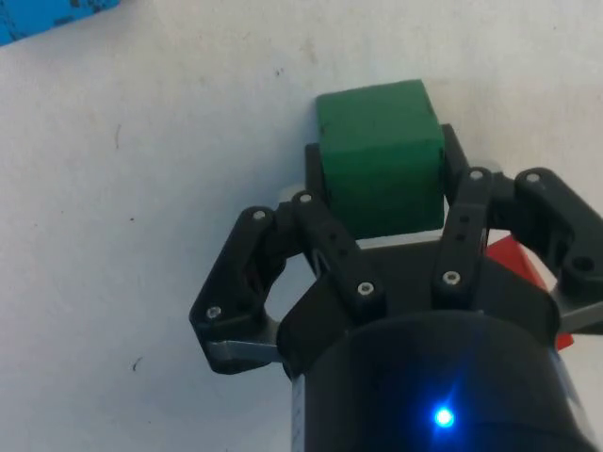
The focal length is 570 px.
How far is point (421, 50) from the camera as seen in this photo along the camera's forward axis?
0.826 ft

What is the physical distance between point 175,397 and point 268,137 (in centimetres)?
22.2

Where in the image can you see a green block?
(376, 151)

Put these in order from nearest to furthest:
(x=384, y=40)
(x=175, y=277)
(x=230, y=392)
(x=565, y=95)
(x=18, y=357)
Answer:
(x=384, y=40)
(x=565, y=95)
(x=175, y=277)
(x=18, y=357)
(x=230, y=392)

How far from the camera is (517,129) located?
0.921ft

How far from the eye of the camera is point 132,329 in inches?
14.12

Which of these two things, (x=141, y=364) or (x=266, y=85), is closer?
(x=266, y=85)

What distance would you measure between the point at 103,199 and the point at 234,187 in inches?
2.62

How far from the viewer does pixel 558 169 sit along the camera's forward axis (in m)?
0.298

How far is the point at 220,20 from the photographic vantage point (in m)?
0.238

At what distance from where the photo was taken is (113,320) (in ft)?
1.157

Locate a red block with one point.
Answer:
[514,265]

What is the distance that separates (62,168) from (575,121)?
0.249 m

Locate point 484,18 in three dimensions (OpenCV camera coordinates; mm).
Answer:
(77, -92, 244)

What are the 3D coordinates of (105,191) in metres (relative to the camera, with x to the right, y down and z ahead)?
(-0.100, -0.023, 0.290)

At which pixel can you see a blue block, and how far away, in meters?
(56, 19), 0.186 meters

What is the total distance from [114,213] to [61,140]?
46 millimetres

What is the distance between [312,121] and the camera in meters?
0.271

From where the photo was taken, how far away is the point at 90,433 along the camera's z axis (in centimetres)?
43.1

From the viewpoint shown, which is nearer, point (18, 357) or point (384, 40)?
point (384, 40)
